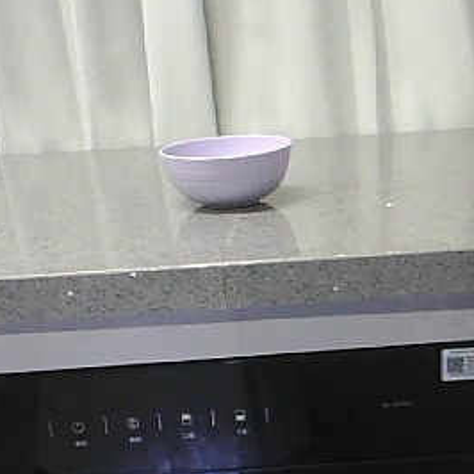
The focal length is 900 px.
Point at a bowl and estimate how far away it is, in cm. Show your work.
Pixel: (232, 170)
Edge pixels: (166, 171), (284, 171)
Size in the image = 284 - 166 = 118 px
Real size ≈ 11.3 cm
Distance = focal length · real size / size in the image = 900 · 11.3 / 118 = 86.2 cm
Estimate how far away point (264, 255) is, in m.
0.733
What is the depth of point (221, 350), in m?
0.756
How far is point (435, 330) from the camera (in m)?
0.759
